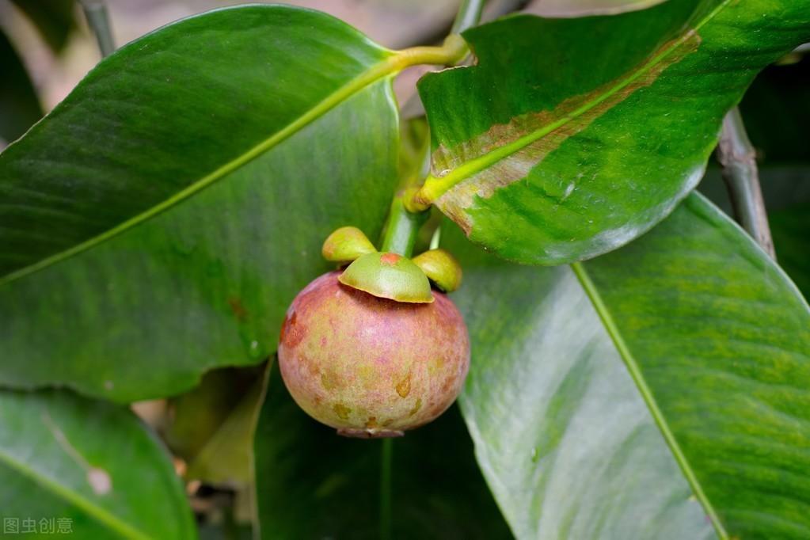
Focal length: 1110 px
Along the viewing direction, how far away is the unripe mangosteen?

about 320 mm

How far does point (623, 83) lie from the point of view of this shot?

about 317 mm

Check whether the distance from the camera to point (694, 408) exceeds 300 mm. Return a boolean.

true

Find the depth of point (219, 89).

about 367 mm

Please tell me the depth of point (113, 260) as seen from the camera.

about 405 mm

